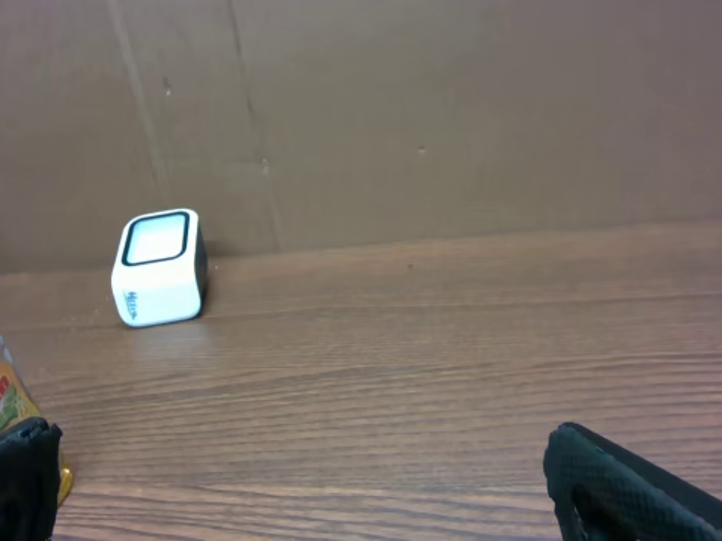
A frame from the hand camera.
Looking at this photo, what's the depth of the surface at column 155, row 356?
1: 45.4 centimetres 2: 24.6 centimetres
1
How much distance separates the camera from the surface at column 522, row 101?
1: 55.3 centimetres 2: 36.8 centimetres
1
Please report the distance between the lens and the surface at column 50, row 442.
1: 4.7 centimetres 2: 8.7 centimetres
2
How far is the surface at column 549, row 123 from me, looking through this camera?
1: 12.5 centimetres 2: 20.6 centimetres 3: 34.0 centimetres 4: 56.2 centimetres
4
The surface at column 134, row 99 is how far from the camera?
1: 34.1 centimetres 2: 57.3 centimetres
2
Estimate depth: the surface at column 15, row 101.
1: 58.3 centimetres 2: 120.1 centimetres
1
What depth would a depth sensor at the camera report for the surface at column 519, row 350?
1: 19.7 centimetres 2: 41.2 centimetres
2
